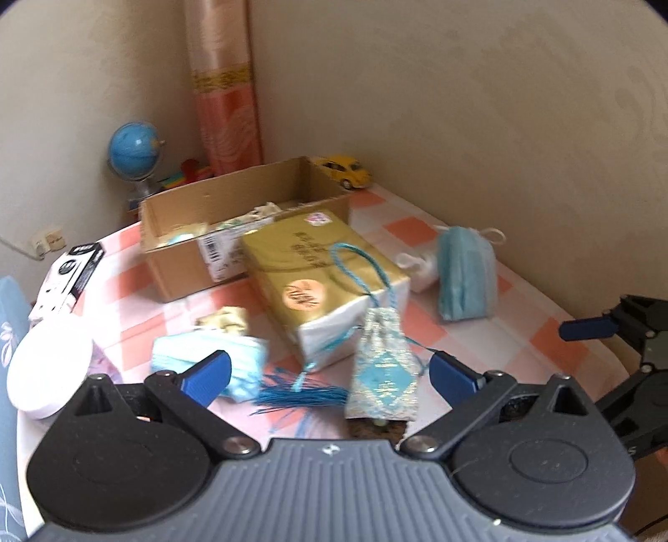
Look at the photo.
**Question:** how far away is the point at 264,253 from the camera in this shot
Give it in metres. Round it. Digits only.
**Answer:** 0.26

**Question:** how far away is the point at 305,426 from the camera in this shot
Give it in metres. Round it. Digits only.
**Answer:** 0.20

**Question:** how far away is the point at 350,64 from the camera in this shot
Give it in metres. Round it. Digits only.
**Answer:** 0.42

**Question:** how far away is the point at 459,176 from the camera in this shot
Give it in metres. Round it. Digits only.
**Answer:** 0.35

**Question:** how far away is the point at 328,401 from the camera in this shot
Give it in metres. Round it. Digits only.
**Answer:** 0.21

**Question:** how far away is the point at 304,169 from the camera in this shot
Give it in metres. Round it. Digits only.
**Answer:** 0.41

